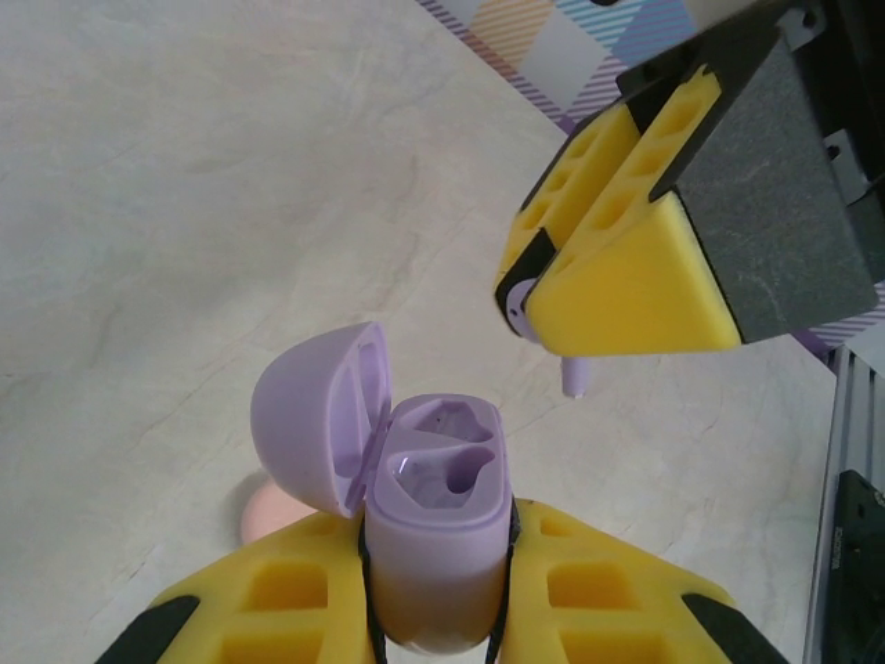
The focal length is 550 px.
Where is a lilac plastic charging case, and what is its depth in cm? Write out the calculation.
Position in the image: (425, 464)
Edges: (308, 339), (499, 601)
Apparent size = √((499 − 308)² + (601 − 339)²) = 324 px
Physical size ≈ 4.7 cm
Depth = focal length × physical size / apparent size = 550 × 4.7 / 324 = 8.0 cm
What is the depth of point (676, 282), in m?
0.103
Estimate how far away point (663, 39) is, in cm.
60.3
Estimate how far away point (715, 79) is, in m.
0.107
